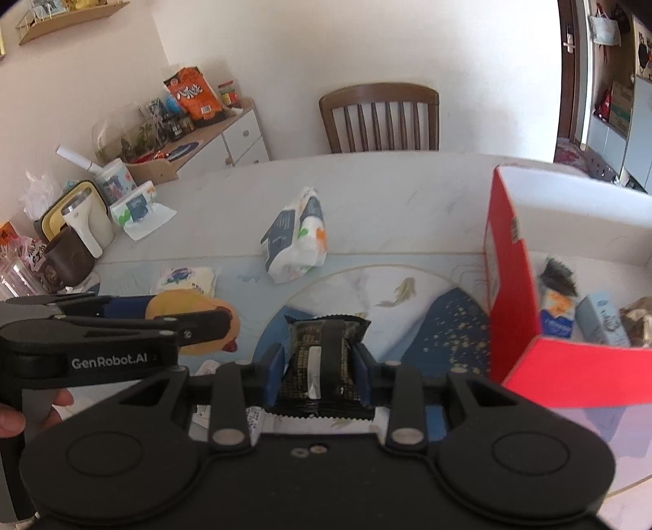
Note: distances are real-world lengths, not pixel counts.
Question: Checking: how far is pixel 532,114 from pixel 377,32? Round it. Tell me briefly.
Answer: Around 68 cm.

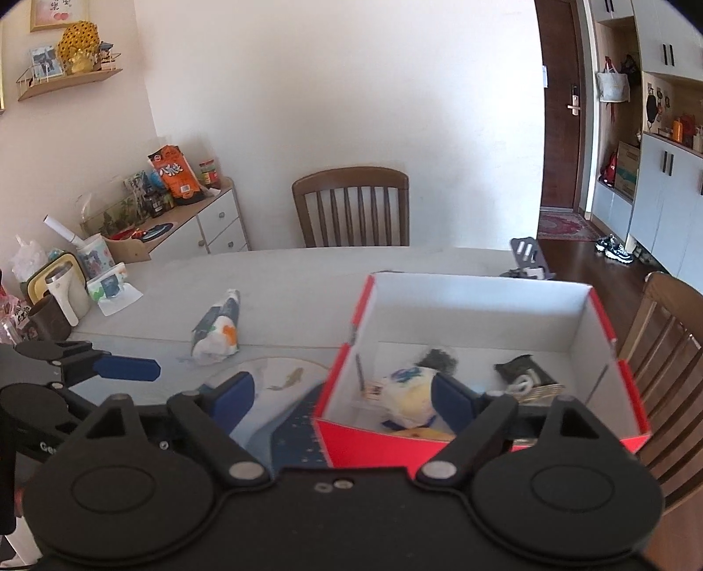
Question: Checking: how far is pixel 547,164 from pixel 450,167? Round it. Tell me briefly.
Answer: Around 199 cm.

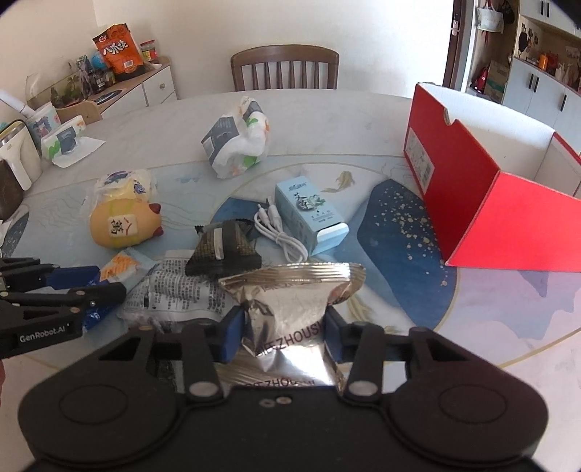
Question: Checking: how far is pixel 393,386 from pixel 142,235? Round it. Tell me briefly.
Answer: Around 24 cm.

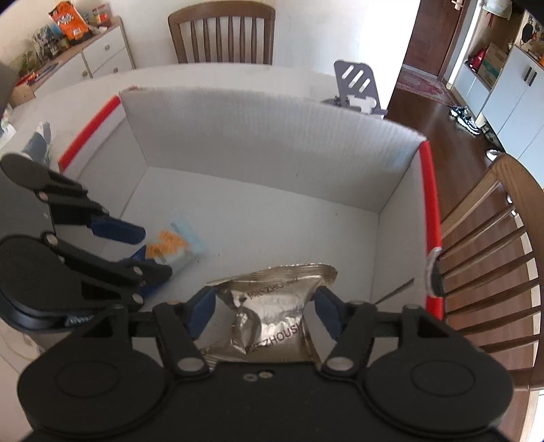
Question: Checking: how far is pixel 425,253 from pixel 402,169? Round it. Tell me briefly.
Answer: Around 9 cm.

